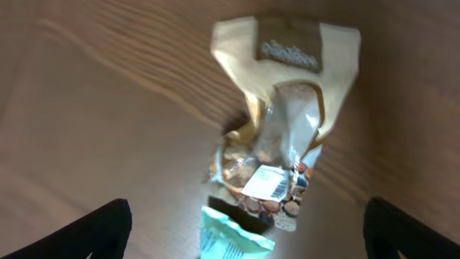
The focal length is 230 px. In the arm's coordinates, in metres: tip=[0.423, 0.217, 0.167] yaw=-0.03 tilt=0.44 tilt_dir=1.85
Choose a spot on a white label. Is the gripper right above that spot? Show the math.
White label: at (267, 185)
Going straight down, the gripper lands at: (250, 159)
Error right in the image ≈ 0.017 m
Error up in the image ≈ -0.031 m
Image right, in the arm's axes = (cos(yaw), sin(yaw)) = (cos(-0.03), sin(-0.03)) = (1.000, -0.030)
Image up, in the arm's axes = (-sin(yaw), cos(yaw)) = (0.030, 1.000)
Move = error right × image right + error up × image up = 0.017 × (1.000, -0.030) + (-0.031) × (0.030, 1.000) = (0.016, -0.032) m
Target = tip + move = (0.423, 0.217) + (0.016, -0.032) = (0.439, 0.185) m
Distance to move = √(0.016² + (-0.032)²) = 0.036 m
Lined up (within 0.02 m)? 0.036 ≥ 0.02, so no
